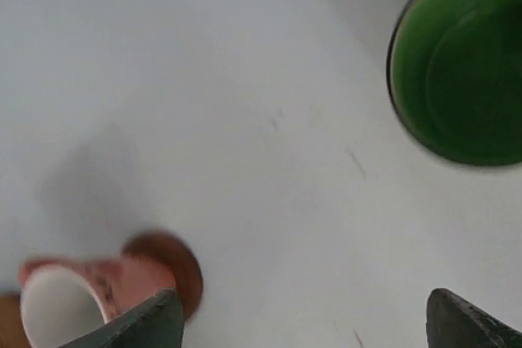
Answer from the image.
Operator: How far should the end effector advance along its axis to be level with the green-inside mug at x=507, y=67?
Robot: roughly 0.214 m
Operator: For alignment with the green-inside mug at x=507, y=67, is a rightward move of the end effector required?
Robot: yes
